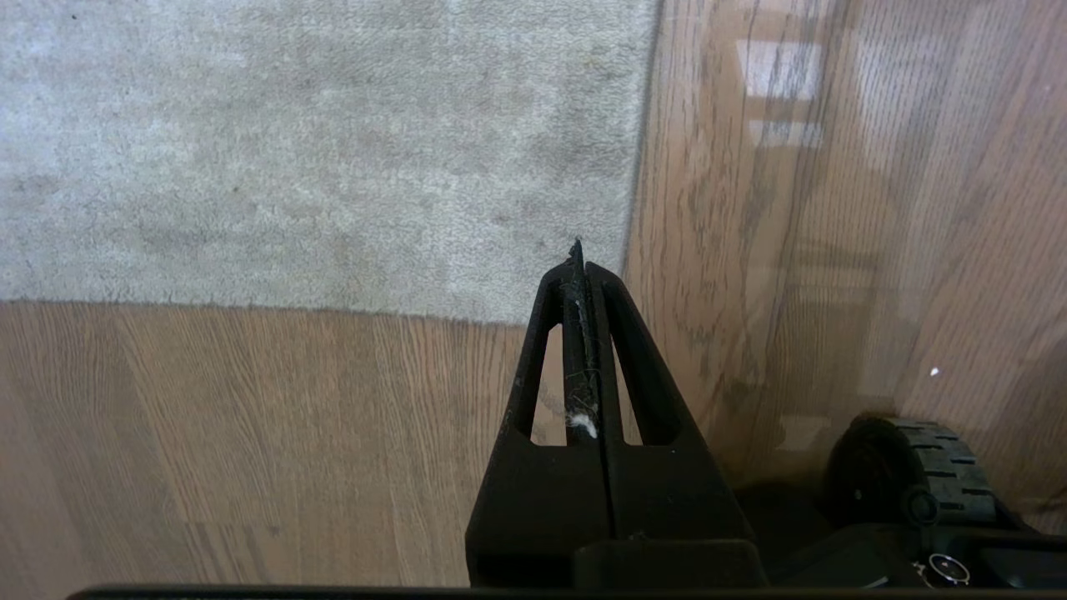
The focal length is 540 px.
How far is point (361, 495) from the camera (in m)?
0.603
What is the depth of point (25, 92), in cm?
43.7
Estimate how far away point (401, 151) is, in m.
0.437
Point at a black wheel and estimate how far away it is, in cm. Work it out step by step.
Pixel: (898, 457)
Endpoints: (827, 471), (981, 469)
Size in pixels = sqrt((981 - 827)^2 + (471 - 469)^2) = 154 px
Physical size ≈ 13.4 cm
Distance = focal length * physical size / size in pixels = 540 * 13.4 / 154 = 47.0 cm
